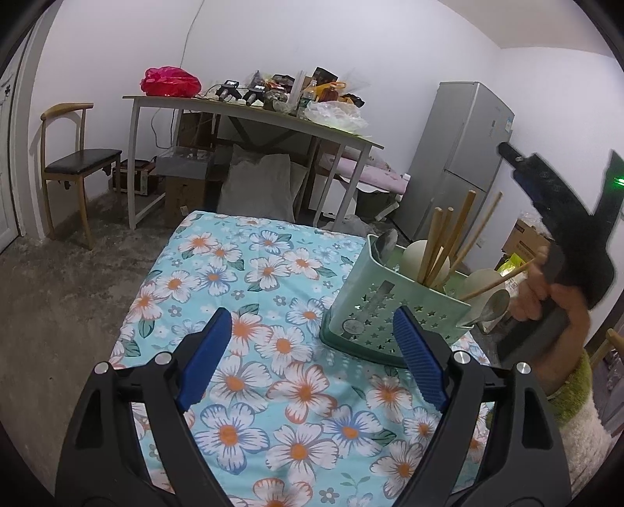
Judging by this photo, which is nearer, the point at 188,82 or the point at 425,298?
the point at 425,298

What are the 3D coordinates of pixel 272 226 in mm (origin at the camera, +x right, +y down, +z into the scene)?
(-82, -45, 478)

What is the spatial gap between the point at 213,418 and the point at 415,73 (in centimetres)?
269.0

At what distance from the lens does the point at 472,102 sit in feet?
4.513

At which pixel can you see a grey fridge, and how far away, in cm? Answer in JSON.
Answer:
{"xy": [464, 156], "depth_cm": 163.2}

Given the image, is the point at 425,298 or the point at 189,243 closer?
the point at 425,298

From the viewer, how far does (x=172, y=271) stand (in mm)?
310

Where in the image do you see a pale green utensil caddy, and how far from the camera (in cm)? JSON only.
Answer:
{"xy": [374, 312], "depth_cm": 25.2}

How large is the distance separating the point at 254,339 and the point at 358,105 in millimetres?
2100

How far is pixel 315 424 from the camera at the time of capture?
0.193 m

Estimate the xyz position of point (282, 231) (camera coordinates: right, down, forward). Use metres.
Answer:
(-0.060, -0.032, 0.461)

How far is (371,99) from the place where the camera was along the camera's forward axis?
1898 millimetres

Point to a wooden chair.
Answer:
(78, 164)

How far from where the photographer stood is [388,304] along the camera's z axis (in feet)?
0.787

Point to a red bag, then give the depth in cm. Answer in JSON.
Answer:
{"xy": [172, 82], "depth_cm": 70.4}

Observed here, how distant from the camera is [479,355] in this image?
339mm

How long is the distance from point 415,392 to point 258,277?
281 mm

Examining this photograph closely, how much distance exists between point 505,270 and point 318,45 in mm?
2380

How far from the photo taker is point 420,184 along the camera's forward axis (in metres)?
2.044

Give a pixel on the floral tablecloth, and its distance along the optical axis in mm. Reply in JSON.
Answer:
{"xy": [250, 273], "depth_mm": 353}

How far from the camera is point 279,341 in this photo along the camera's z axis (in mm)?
262

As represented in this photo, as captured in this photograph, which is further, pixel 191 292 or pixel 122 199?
pixel 122 199

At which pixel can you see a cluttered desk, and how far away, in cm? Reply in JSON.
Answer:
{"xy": [254, 113], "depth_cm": 82.6}
